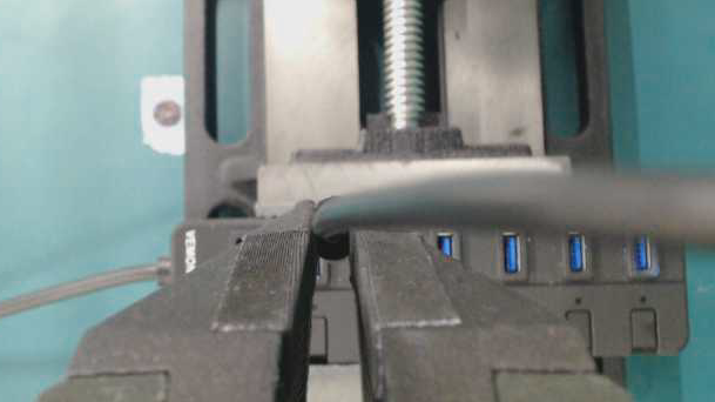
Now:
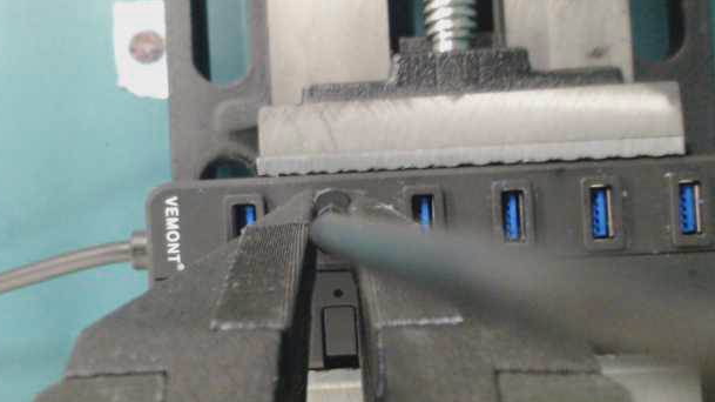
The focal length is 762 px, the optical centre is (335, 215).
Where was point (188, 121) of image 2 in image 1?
[199, 173]
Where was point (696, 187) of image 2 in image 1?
[583, 237]
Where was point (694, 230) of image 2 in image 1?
[580, 269]
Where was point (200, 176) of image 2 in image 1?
[207, 217]
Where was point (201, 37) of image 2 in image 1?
[211, 107]
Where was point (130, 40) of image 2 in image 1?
[155, 108]
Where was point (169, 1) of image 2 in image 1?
[188, 78]
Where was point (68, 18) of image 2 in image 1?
[105, 88]
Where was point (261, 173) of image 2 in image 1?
[258, 215]
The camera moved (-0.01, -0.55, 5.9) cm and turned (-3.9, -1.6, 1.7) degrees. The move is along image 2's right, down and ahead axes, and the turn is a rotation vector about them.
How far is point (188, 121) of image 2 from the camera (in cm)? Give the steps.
Same point in image 1: (199, 173)
Lens distortion: small
Corrected for the turn = (199, 173) rotated by (3.9, 1.6, -1.7) degrees = (218, 125)
Shift in x = 218 - 188 = 30 px
Pixels from centre = 218 - 335 = -117 px
Depth = (focal length * move right - pixels from centre * move ahead) / shift = (762 * (-0.01) - (-117) * 5.9) / 30 = (-7.62 - (-690.3)) / 30 = 682.68 / 30 = 22.8 cm
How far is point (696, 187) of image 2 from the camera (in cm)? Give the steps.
Same point in image 1: (583, 237)
Lens distortion: small
Corrected for the turn = (583, 237) rotated by (3.9, 1.6, -1.7) degrees = (607, 177)
Shift in x = 607 - 696 = -89 px
Pixels from centre = 607 - 335 = 272 px
Depth = (focal length * move right - pixels from centre * move ahead) / shift = (762 * (-0.01) - 272 * 5.9) / (-89) = (-7.62 - 1604.8) / (-89) = -1612.42 / (-89) = 18.1 cm
